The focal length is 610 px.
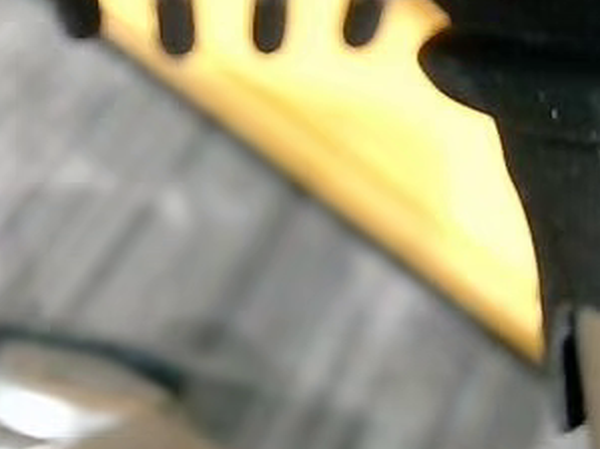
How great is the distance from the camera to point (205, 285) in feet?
1.814

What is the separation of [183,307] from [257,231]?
3.94 inches

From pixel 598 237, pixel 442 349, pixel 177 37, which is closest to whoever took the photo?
pixel 598 237

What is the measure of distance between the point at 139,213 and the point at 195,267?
0.071 m

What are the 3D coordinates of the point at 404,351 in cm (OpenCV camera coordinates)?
(9.6, 12.1, 62.5)

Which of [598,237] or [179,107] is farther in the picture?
[179,107]

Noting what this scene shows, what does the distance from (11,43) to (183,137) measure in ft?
0.583

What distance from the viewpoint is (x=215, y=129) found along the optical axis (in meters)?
0.568

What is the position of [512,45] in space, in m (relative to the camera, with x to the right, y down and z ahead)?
(0.022, -0.019, 0.068)

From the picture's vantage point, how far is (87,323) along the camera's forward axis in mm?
508

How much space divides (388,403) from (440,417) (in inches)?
2.21

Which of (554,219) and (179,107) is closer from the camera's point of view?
(554,219)

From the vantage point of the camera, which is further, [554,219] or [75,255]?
[75,255]

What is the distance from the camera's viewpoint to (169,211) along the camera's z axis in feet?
1.787

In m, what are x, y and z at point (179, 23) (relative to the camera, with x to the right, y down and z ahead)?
(-0.031, -0.053, 0.153)

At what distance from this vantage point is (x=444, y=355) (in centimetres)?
64.2

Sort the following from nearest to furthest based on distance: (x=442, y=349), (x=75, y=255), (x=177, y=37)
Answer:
(x=177, y=37) < (x=75, y=255) < (x=442, y=349)

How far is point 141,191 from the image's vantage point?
53.5cm

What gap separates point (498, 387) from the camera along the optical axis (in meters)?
0.660

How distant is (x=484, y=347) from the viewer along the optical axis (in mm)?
659

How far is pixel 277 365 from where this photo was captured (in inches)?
22.55

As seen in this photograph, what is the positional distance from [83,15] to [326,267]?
477 millimetres
